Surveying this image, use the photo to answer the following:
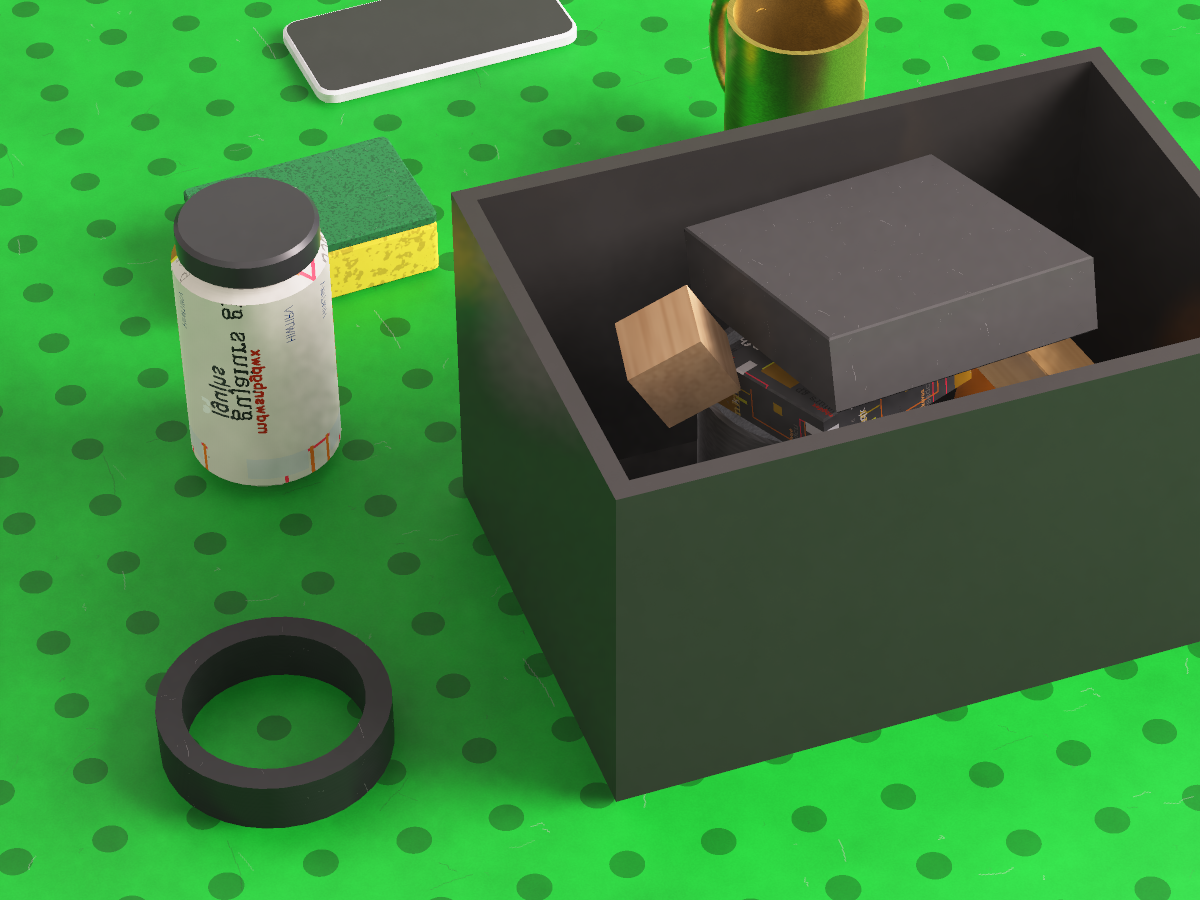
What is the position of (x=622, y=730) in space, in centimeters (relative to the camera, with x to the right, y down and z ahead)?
(0.9, 11.3, 138.8)

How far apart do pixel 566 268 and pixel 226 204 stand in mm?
152

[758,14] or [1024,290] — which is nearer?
[1024,290]

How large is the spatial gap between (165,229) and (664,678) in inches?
17.51

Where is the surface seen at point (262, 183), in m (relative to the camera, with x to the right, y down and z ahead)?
(-0.148, -0.116, 1.507)

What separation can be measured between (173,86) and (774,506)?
57.2 centimetres

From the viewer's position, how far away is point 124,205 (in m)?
1.71

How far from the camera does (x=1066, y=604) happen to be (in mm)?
1435

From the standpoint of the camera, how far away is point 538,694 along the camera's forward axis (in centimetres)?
146.1

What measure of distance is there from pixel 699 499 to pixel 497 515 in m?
0.20

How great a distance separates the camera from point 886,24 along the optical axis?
181.9 cm

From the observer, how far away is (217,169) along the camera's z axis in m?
1.73

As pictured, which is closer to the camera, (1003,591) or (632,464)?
(1003,591)

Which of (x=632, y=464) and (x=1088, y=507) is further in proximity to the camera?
(x=632, y=464)

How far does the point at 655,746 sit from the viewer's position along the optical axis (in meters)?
1.40

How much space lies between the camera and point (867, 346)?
1.35 m

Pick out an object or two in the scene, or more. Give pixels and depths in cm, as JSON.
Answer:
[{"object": "box", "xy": [890, 281], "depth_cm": 138.3}, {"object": "phone", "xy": [419, 41], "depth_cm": 179.6}]

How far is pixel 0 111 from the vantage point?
69.53 inches
